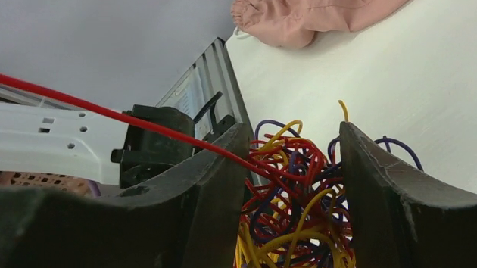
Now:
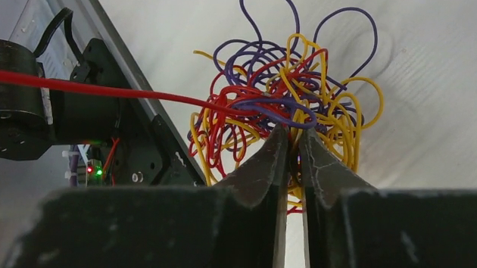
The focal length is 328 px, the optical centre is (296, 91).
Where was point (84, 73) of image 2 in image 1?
[214, 141]
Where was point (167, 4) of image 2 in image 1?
[292, 103]
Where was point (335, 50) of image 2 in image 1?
hidden
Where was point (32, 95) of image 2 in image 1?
[186, 155]
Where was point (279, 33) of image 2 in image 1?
hidden
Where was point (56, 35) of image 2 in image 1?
[199, 104]
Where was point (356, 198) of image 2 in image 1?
on the gripper
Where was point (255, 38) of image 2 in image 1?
hidden
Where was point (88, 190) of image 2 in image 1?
on the gripper
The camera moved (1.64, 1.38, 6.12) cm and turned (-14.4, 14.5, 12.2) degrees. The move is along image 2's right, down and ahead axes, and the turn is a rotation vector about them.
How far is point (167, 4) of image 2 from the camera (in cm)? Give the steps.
Match in image 1: (292, 103)
Lens distortion: small
Without the rotation = (292, 103) rotated by (14.4, -14.5, -12.2) degrees = (200, 28)
Disparity in x = 200 − 167 = 33 px
Pixels from centre = 200 − 296 = -96 px
Depth = (focal length × move right − pixels from centre × move ahead) ÷ disparity = (328 × 1.64 − (-96) × 6.12) ÷ 33 = (537.92 − (-587.52)) ÷ 33 = 1125.44 ÷ 33 = 34.1 cm
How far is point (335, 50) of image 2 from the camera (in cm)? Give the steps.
Match in image 1: hidden, so can't triangulate
Estimated depth ≈ 23.4 cm
